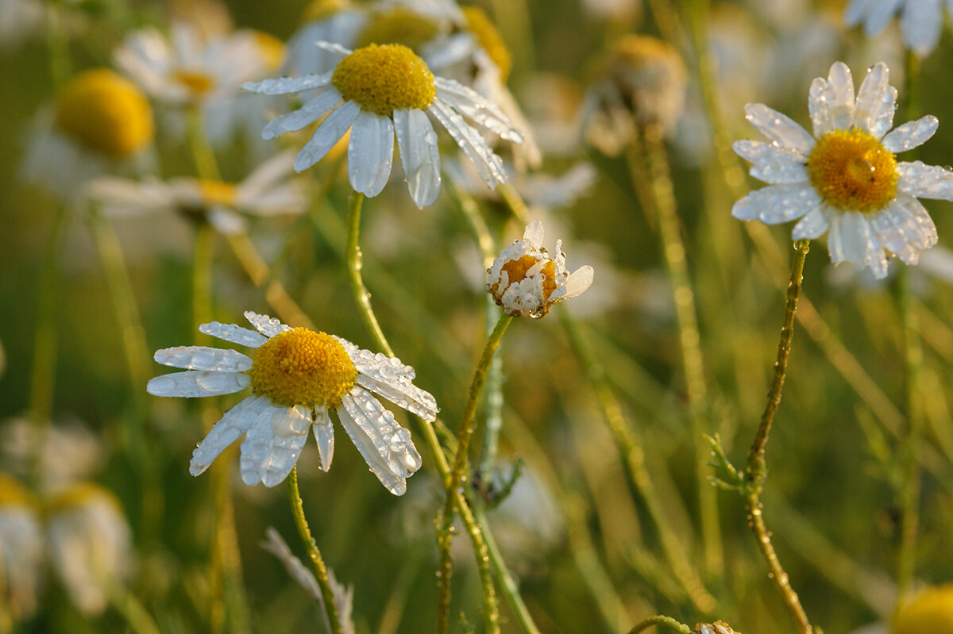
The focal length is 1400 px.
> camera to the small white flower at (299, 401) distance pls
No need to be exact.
11 cm
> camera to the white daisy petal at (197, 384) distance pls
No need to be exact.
11 cm
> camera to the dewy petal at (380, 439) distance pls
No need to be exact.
11 cm
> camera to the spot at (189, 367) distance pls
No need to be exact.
11 cm
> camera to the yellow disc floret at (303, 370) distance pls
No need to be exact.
11 cm
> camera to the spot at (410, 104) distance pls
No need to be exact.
12 cm
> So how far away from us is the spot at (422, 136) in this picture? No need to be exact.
12 cm
